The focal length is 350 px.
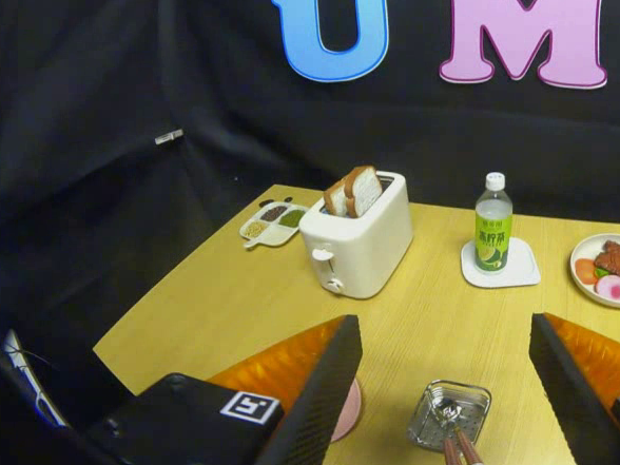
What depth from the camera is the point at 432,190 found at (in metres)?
0.835

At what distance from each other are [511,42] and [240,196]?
102.7cm

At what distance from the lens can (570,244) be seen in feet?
1.798

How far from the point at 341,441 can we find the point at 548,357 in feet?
1.295

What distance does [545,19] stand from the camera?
42.2 cm

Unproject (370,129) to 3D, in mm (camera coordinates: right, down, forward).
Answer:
(141, -293, 816)

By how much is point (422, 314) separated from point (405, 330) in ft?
0.146

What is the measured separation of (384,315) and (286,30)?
31.66 inches

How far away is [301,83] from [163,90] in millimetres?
567

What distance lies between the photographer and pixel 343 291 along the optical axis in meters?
0.616

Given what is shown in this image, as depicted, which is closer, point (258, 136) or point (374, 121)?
point (374, 121)

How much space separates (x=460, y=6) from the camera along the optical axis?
506 mm

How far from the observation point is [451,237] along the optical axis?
0.690 meters

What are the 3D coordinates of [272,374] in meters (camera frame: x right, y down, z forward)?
(-0.017, 0.055, 0.111)

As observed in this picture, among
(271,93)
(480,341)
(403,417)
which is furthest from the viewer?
(271,93)

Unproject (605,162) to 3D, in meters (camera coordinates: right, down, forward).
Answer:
(0.629, -0.165, 0.532)

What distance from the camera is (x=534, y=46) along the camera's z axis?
0.474 metres

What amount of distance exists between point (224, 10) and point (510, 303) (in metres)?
1.148

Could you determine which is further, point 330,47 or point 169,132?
point 169,132

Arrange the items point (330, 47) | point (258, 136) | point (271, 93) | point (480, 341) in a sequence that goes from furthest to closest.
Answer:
point (258, 136) → point (271, 93) → point (330, 47) → point (480, 341)

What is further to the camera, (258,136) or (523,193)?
(258,136)

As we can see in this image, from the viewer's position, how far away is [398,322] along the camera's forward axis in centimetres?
54.5

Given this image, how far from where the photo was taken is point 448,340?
47.9 cm
